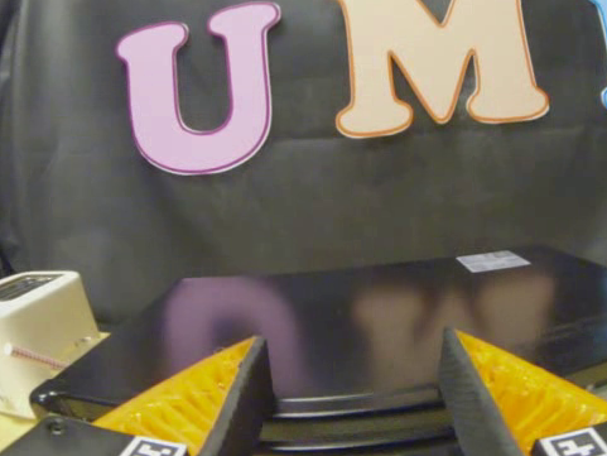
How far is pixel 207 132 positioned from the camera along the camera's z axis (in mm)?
624

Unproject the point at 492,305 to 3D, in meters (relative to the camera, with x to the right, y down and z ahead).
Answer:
(0.100, 0.050, 0.203)

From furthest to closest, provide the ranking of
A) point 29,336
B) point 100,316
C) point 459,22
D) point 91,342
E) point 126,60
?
point 100,316 → point 126,60 → point 459,22 → point 91,342 → point 29,336

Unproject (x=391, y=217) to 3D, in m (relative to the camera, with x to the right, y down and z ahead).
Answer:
(0.133, -0.017, 0.617)

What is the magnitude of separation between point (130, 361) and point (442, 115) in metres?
0.565

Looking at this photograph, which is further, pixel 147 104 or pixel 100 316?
pixel 100 316

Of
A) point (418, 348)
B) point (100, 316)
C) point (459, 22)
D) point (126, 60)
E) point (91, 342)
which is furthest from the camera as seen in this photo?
point (100, 316)

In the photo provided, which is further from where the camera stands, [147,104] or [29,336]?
[147,104]

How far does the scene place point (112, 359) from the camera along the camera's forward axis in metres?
0.178

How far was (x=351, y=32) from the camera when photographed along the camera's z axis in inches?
22.29

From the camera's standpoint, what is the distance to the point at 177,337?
206 millimetres

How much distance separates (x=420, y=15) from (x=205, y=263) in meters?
0.572

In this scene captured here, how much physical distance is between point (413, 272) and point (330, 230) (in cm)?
35.0

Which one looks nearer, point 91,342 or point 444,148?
point 91,342

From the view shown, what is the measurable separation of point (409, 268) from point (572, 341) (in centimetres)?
15.6

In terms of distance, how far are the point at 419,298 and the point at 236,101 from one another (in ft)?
1.621

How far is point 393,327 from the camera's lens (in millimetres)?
198

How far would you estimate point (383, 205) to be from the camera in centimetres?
61.5

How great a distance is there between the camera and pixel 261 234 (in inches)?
25.26

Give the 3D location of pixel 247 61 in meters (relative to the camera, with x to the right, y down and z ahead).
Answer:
(-0.094, -0.293, 0.592)

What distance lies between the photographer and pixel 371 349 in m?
0.178

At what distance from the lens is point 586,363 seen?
12.5cm

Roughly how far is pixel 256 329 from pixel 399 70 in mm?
519
